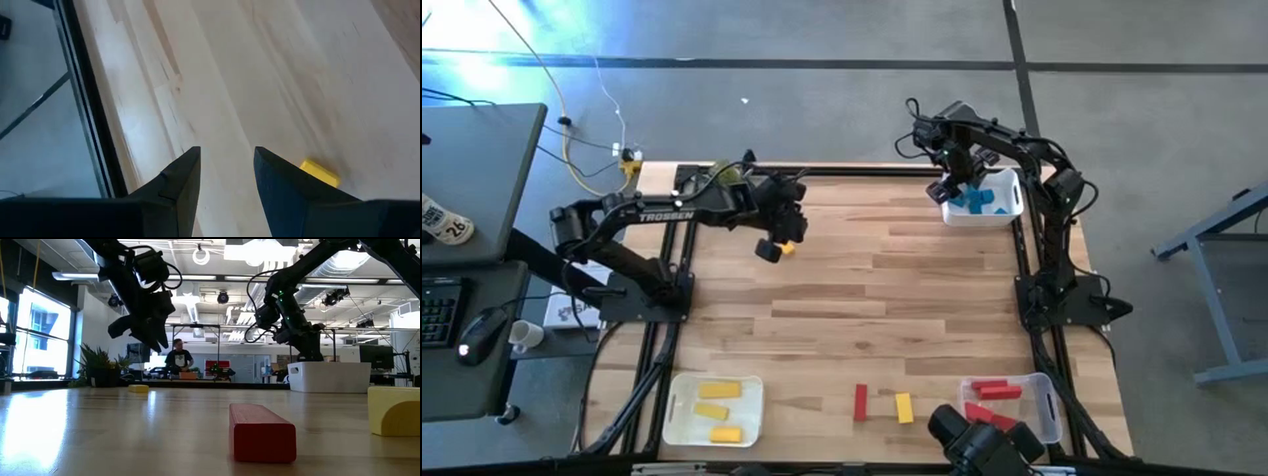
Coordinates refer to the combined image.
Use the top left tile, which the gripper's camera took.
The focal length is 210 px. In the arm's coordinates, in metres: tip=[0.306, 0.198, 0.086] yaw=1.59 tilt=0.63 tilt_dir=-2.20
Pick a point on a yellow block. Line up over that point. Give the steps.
Yellow block: at (320, 172)
Going straight down, the gripper lands at: (277, 142)
Error right in the image ≈ 0.037 m
Error up in the image ≈ -0.021 m
Image right, in the arm's axes = (cos(yaw), sin(yaw)) = (cos(1.59), sin(1.59)) = (-0.019, 1.000)
Image up, in the arm's axes = (-sin(yaw), cos(yaw)) = (-1.000, -0.019)
Move = error right × image right + error up × image up = 0.037 × (-0.019, 1.000) + (-0.021) × (-1.000, -0.019) = (0.020, 0.037) m
Target = tip + move = (0.306, 0.198) + (0.020, 0.037) = (0.326, 0.235) m
Length of the move = √(0.020² + 0.037²) = 0.042 m
Lined up to begin with (within 0.02 m)? 0.042 ≥ 0.02, so no
